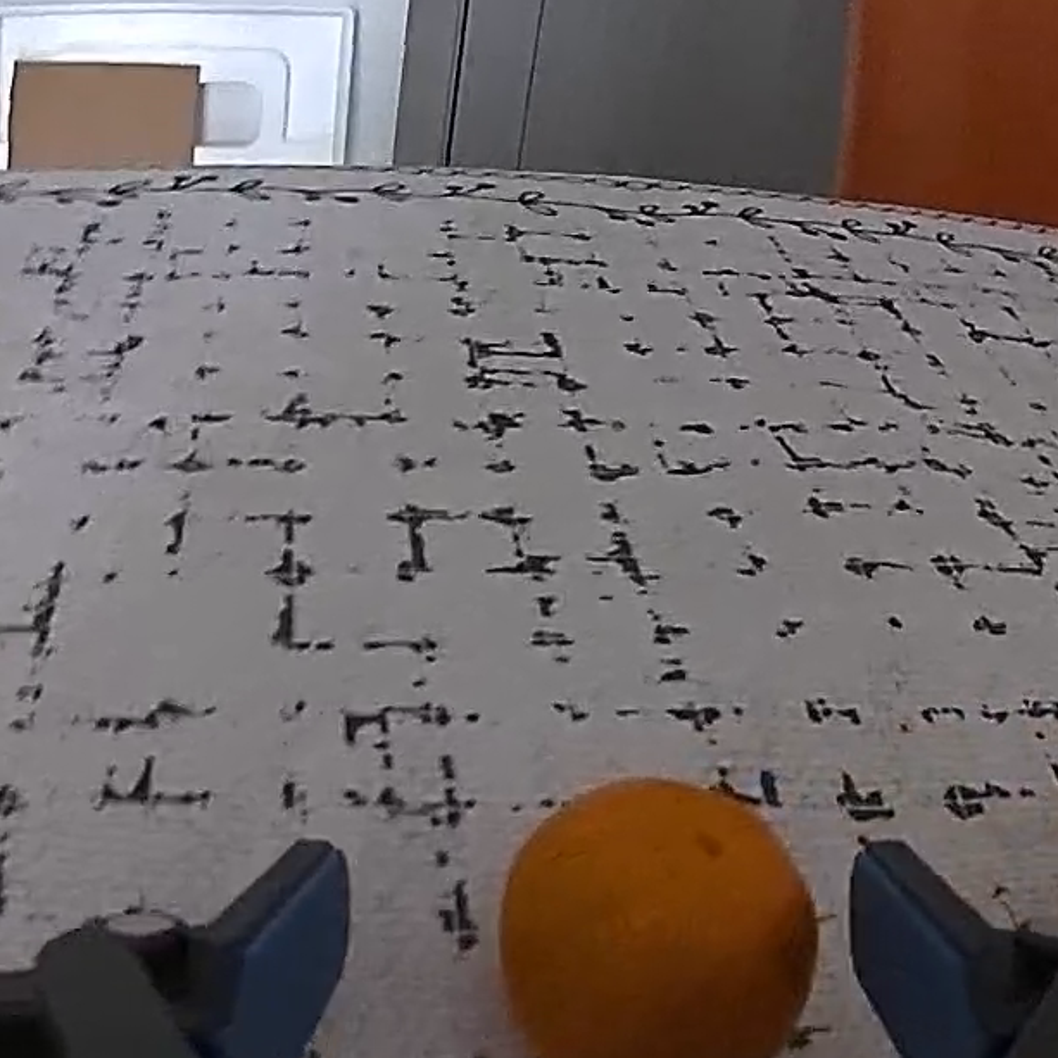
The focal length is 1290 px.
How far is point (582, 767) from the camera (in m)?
0.20
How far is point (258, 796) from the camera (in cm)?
18.7
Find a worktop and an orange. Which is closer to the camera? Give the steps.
Worktop: at (620, 482), depth ≈ 27.7 cm
Orange: at (656, 936), depth ≈ 14.5 cm
Compare the depths: 14.5 < 27.7
Answer: orange
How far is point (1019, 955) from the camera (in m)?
0.10
